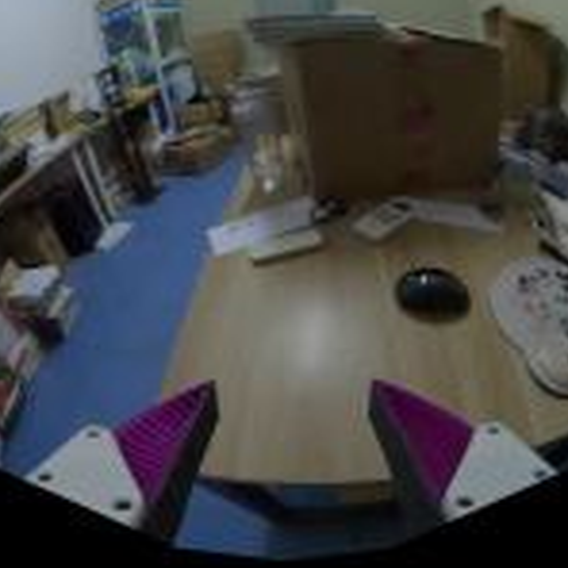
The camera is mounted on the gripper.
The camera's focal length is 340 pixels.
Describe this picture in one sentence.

An open gripper with purple ridged pads faces a wooden desk with a black computer mouse, a patterned mouse pad, remote-like devices, papers and a cardboard box, in a cluttered room with a blue floor.

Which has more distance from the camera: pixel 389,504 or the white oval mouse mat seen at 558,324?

pixel 389,504

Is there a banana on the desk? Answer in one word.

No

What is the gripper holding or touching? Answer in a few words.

Nothing; it is empty.

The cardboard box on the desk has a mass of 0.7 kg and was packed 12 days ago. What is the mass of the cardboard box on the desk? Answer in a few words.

0.7 kg

